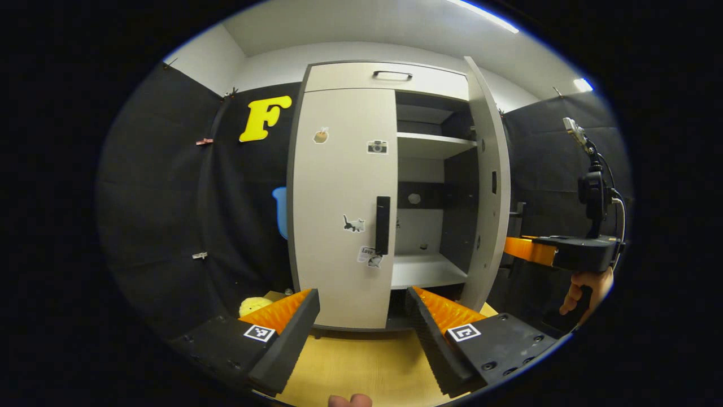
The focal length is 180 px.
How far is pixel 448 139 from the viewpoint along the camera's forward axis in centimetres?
43.5

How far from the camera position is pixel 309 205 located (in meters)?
0.43

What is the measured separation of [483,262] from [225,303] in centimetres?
136.1

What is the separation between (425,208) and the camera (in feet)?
2.38

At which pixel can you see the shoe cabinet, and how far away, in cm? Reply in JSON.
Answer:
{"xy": [389, 79], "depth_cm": 40.0}

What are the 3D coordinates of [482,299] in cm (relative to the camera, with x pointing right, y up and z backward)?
(32.1, -27.8, -33.5)

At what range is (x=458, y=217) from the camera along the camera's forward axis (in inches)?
22.60

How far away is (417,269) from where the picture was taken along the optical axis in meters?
0.57

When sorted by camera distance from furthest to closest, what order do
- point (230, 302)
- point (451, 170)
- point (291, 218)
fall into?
1. point (230, 302)
2. point (451, 170)
3. point (291, 218)

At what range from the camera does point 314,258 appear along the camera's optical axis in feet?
1.46

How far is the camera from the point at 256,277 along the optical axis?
0.84 m

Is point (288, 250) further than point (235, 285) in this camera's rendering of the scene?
No

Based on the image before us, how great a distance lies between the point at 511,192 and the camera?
2.003 feet

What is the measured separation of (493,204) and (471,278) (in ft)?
0.85

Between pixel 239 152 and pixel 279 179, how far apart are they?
12.53 inches

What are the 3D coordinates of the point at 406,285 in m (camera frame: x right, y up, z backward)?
(0.134, -0.265, -0.474)

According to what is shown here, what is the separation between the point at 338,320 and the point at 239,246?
2.330 ft

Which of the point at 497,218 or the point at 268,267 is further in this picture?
the point at 268,267
